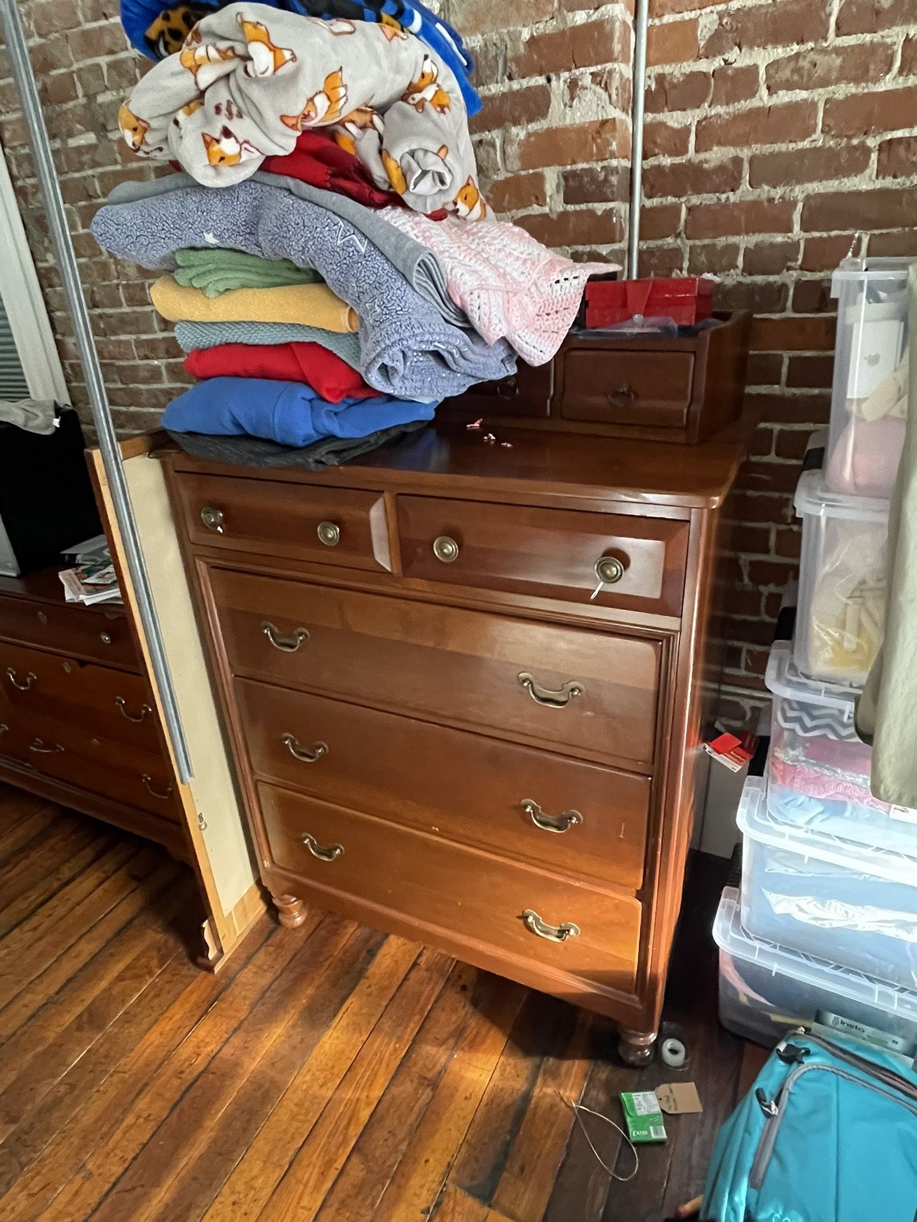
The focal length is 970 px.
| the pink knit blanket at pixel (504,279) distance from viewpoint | 135.3 centimetres |
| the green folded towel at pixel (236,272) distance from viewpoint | 137.0 centimetres |
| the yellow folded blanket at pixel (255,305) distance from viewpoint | 136.7 centimetres |
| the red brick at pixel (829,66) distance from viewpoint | 149.9 centimetres |
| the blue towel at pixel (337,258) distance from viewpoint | 125.4 centimetres |
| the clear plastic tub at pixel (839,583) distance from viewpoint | 135.6 centimetres |
